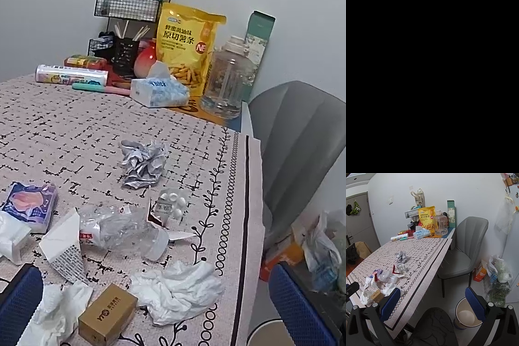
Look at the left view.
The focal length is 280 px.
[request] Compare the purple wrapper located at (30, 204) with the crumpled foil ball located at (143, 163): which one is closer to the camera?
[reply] Pretty sure it's the purple wrapper.
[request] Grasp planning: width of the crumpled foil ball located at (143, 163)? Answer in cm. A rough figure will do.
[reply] roughly 6 cm
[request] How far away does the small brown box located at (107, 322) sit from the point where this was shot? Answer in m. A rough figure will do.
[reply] Looks like 0.19 m.
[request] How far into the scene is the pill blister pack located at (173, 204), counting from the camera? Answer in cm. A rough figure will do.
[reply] Roughly 34 cm.
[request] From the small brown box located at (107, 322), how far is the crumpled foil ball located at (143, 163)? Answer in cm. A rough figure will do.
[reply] It comes to 24 cm.
